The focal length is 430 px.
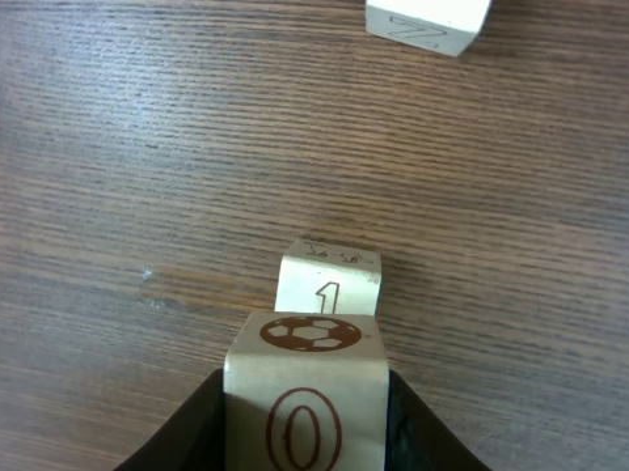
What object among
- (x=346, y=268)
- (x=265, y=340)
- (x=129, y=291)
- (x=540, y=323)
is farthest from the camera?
(x=129, y=291)

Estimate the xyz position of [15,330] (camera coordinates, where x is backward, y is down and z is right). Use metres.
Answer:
(-0.184, 0.042, -0.133)

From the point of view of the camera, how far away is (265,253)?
6.34 inches

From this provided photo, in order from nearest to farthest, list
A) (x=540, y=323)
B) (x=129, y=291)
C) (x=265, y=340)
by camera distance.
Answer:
(x=265, y=340)
(x=540, y=323)
(x=129, y=291)

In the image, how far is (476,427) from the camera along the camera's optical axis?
6.44 inches

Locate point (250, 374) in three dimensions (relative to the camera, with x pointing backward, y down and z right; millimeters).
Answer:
(-80, 26, -12)

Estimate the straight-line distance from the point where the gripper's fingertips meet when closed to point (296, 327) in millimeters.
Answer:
14

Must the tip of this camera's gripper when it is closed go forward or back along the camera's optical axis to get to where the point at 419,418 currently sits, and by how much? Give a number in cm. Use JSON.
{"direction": "back", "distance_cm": 2.5}

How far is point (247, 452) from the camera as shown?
80mm

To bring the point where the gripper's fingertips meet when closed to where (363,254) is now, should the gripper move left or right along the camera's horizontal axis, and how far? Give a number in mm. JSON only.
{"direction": "right", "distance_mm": 19}

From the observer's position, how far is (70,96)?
0.159 metres

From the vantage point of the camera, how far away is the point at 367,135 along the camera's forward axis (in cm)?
14.7

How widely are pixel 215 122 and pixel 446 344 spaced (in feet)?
0.387

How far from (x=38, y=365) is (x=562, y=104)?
0.232 metres

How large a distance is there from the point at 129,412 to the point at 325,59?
6.59 inches

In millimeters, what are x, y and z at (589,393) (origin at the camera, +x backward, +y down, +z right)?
(-155, 57, 100)

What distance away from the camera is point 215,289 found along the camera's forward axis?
6.57 inches

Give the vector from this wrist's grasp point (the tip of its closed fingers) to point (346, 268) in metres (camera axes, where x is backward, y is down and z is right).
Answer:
(-0.036, -0.024, 0.012)

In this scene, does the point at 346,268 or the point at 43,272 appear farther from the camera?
the point at 43,272

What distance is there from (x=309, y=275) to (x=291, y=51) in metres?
0.077

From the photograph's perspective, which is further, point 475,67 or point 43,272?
point 43,272

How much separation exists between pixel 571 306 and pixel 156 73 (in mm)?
170

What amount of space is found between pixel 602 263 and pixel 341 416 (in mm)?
116

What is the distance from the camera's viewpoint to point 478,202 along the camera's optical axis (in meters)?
0.147

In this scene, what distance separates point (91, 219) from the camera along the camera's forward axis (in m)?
0.168

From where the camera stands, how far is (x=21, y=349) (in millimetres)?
186

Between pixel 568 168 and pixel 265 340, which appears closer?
pixel 265 340
